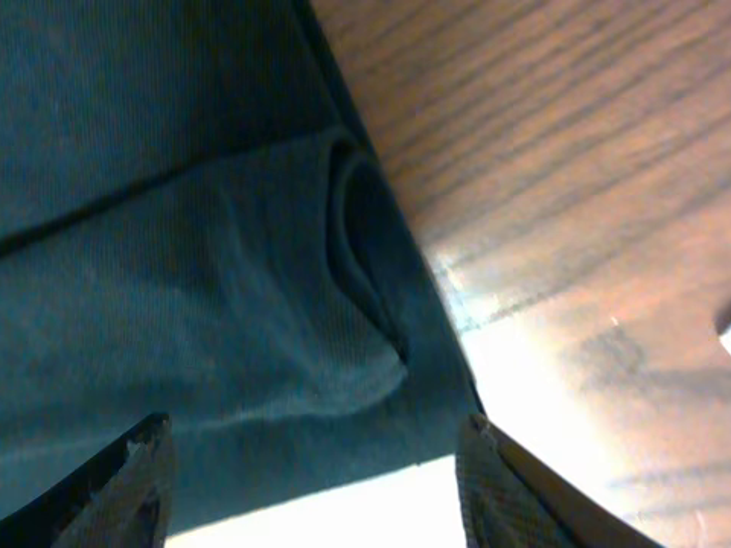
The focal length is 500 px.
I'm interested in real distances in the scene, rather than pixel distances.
How far is it from the spot at (641, 391) over to the spot at (549, 124)? 8 cm.
What depth would a depth sensor at the camera report for the spot at (641, 391)? 14 cm.
Is the spot at (549, 124) in excess of 22 cm from the lens? Reply YES or NO. NO.
depth from camera for the spot at (684, 99) 11 cm.
